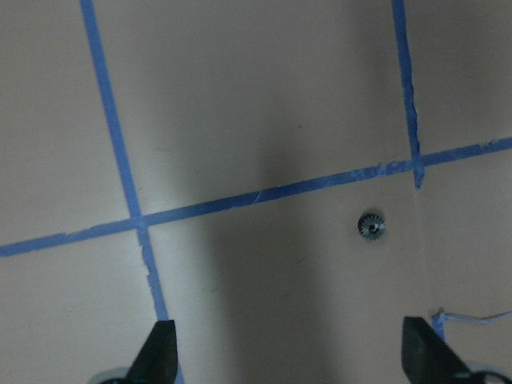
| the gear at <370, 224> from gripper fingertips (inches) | 7.3 |
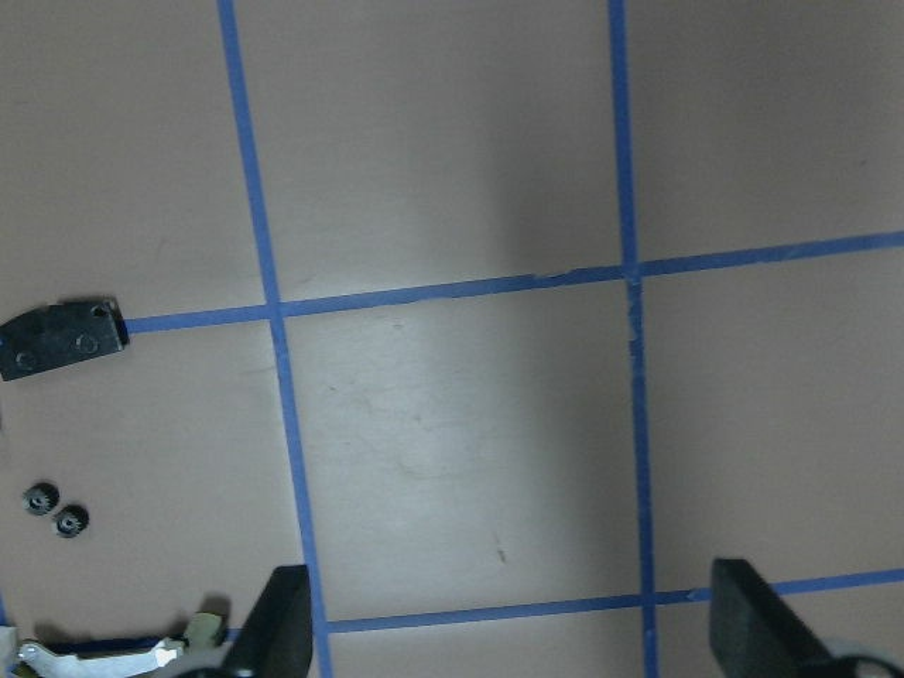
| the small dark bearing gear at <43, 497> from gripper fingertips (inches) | 17.5 |
